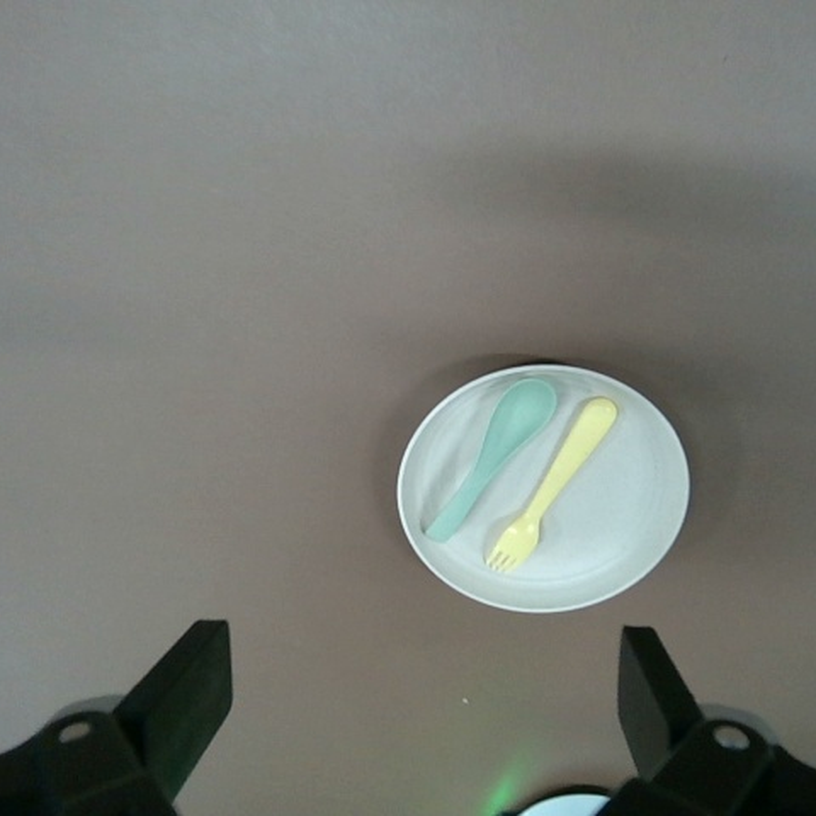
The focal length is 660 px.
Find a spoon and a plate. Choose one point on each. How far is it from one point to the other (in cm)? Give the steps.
Spoon: at (524, 408), depth: about 43.5 cm
Plate: at (616, 519), depth: about 48.3 cm
Offset across the image: about 10.8 cm
Depth offset = 48.3 - 43.5 = 4.8 cm
Straight-line distance = sqrt(offset across the image^2 + depth offset^2) = sqrt(10.8^2 + 4.8^2) = 11.8 cm
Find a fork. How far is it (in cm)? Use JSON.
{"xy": [517, 543], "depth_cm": 48.5}
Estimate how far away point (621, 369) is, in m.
0.438
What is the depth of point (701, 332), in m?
0.423
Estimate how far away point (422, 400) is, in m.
0.453
